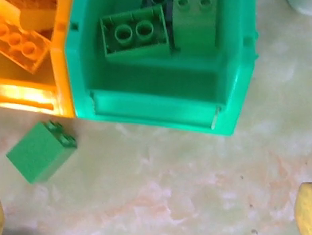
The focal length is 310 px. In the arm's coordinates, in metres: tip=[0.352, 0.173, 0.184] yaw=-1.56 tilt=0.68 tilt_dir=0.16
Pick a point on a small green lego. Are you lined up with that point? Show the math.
Small green lego: at (41, 150)
Going straight down, the gripper lands at: (173, 173)
Error right in the image: about -0.101 m
Error up in the image: about 0.019 m
Image right, in the arm's axes = (cos(yaw), sin(yaw)) = (cos(-1.56), sin(-1.56)) = (0.011, -1.000)
Image up, in the arm's axes = (-sin(yaw), cos(yaw)) = (1.000, 0.011)
Move = error right * image right + error up * image up = -0.101 * (0.011, -1.000) + 0.019 * (1.000, 0.011) = (0.018, 0.101) m
New position = tip + move = (0.352, 0.173) + (0.018, 0.101) = (0.370, 0.274) m
Distance to move = sqrt(0.018^2 + 0.101^2) = 0.103 m
Lined up (within 0.02 m)? 0.103 >= 0.02, so no
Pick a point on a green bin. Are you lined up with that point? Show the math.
Green bin: at (156, 107)
Going straight down, the gripper lands at: (173, 173)
Error right in the image: about -0.008 m
Error up in the image: about 0.048 m
Image right, in the arm's axes = (cos(yaw), sin(yaw)) = (cos(-1.56), sin(-1.56)) = (0.011, -1.000)
Image up, in the arm's axes = (-sin(yaw), cos(yaw)) = (1.000, 0.011)
Move = error right * image right + error up * image up = -0.008 * (0.011, -1.000) + 0.048 * (1.000, 0.011) = (0.048, 0.009) m
New position = tip + move = (0.352, 0.173) + (0.048, 0.009) = (0.400, 0.182) m
Distance to move = sqrt(0.048^2 + 0.009^2) = 0.049 m
Lined up (within 0.02 m)? 0.049 >= 0.02, so no
